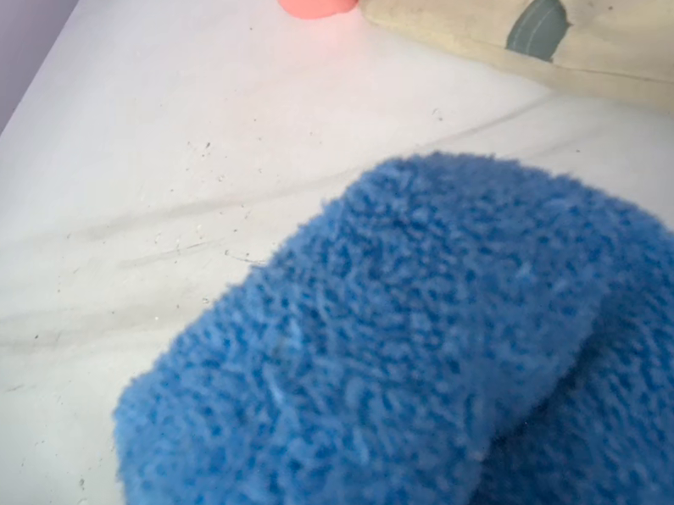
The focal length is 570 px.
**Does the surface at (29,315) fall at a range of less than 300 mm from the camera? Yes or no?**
no

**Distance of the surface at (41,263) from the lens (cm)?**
~39.7 cm

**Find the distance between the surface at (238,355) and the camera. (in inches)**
~2.8 in

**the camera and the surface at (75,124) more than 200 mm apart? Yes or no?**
yes

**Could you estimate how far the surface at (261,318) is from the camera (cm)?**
~7.2 cm

